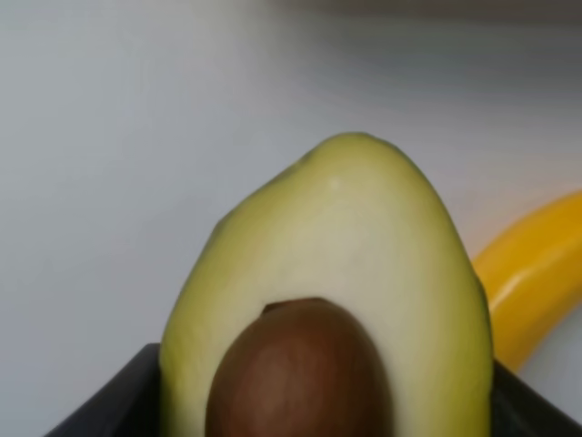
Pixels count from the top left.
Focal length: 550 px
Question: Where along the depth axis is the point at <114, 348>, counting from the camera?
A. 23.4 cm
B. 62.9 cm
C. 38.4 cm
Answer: A. 23.4 cm

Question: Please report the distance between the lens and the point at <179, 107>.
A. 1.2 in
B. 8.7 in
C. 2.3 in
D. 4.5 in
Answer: B. 8.7 in

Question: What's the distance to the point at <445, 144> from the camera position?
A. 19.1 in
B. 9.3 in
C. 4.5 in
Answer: B. 9.3 in

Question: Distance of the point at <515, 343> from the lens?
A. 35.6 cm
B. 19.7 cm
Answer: B. 19.7 cm

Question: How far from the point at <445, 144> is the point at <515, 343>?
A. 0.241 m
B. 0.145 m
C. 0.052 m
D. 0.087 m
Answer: D. 0.087 m

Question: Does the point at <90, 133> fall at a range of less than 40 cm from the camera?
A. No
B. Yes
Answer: B. Yes

